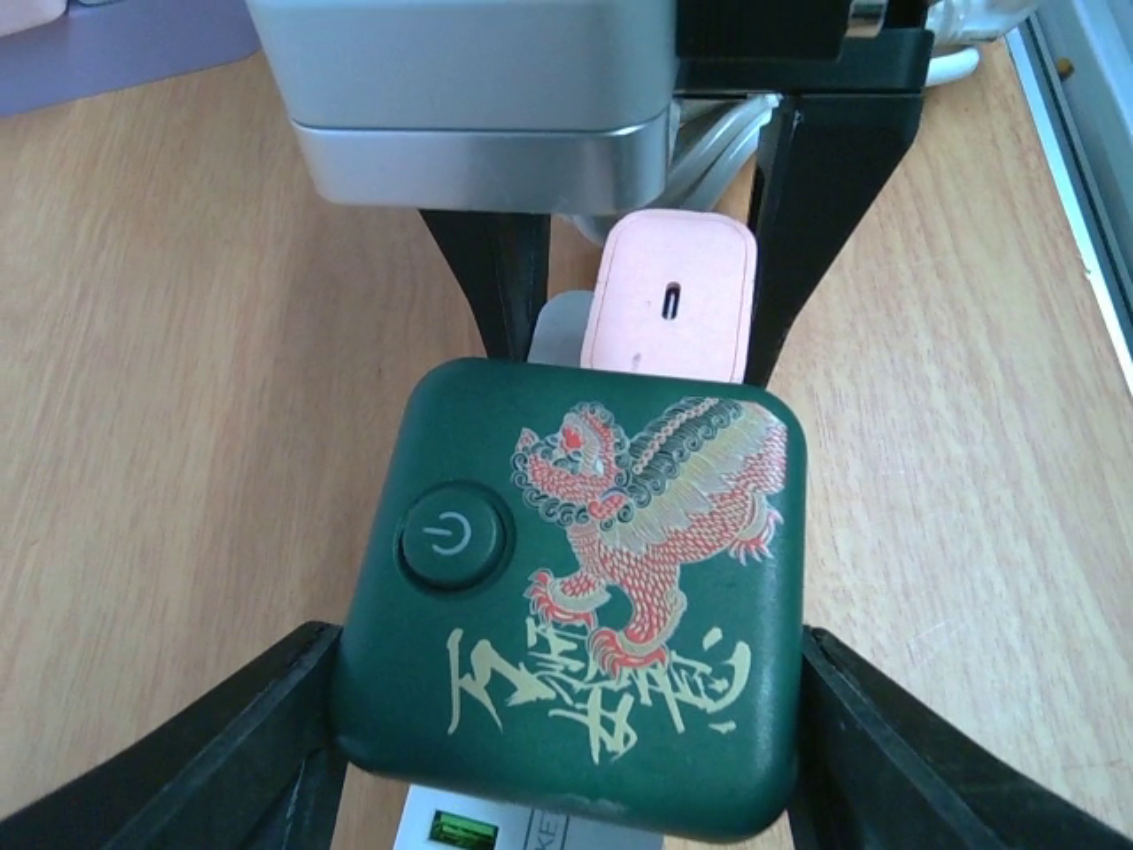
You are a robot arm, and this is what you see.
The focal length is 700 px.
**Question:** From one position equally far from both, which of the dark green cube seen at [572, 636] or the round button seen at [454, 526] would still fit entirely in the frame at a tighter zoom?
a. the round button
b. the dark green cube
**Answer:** a

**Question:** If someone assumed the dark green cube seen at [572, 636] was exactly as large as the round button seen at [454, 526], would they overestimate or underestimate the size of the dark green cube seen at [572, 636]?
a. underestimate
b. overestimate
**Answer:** a

